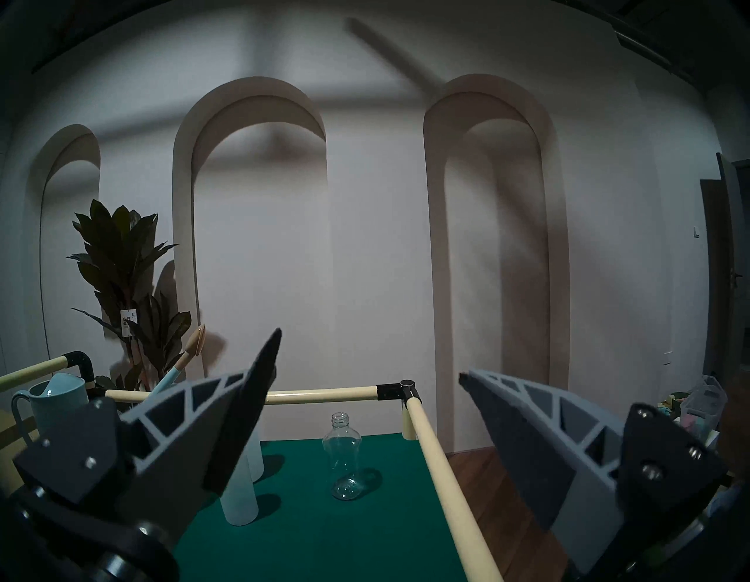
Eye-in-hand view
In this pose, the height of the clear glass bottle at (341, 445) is 134 mm.
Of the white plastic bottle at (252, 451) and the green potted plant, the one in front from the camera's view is the white plastic bottle.
